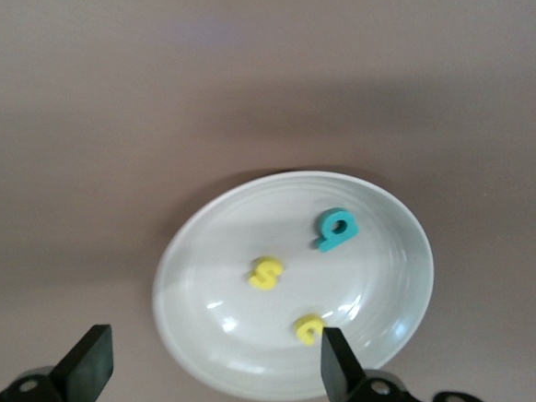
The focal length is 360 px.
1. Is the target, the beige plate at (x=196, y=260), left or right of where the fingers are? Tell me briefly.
The beige plate? left.
